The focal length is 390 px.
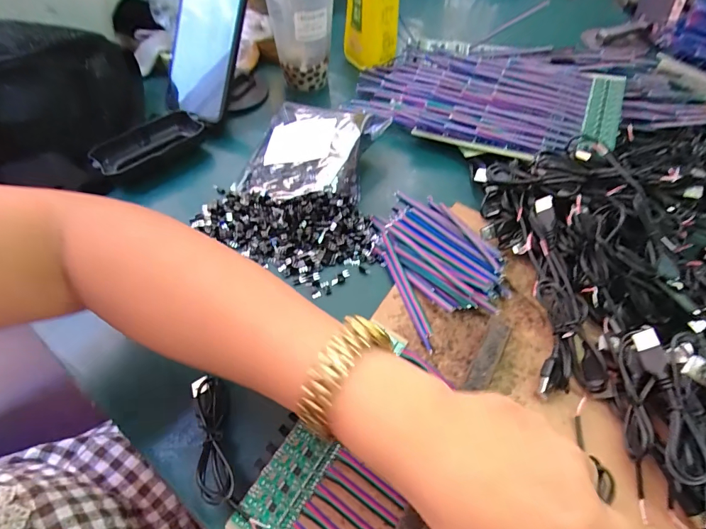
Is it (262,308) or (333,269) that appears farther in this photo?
(333,269)

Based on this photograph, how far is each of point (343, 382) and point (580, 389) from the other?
191 millimetres

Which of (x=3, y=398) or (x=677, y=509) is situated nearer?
(x=677, y=509)

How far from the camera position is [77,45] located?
15.45 inches

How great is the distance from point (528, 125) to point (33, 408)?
0.921 metres

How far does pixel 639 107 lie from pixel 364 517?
1.581 feet

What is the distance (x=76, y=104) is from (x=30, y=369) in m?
0.508

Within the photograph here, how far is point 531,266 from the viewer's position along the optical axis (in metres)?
0.349

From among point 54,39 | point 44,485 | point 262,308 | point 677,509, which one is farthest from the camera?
point 54,39

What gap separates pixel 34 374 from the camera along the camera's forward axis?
2.240ft

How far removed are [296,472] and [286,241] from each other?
7.33 inches

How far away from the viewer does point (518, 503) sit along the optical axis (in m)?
0.169

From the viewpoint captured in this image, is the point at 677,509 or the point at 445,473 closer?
the point at 445,473

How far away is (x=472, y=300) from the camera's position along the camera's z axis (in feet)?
1.027

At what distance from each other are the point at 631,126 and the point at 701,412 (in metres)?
0.288

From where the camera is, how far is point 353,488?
0.248 meters

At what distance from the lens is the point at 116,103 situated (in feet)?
1.487

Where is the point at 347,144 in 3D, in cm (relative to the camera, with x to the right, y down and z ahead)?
(-0.6, -11.2, 36.8)

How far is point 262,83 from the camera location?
51.4 cm

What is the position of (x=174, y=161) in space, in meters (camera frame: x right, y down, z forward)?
(-0.184, -0.106, 0.403)

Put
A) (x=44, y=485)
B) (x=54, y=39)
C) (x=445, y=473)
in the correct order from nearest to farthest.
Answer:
1. (x=445, y=473)
2. (x=44, y=485)
3. (x=54, y=39)

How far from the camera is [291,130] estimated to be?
401 mm

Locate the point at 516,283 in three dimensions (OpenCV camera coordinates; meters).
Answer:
(0.138, 0.016, 0.337)
